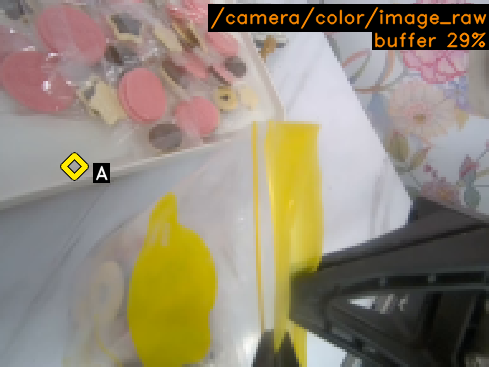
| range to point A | 20.3 cm |
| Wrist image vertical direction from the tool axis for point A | Up |
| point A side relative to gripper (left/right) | Left |
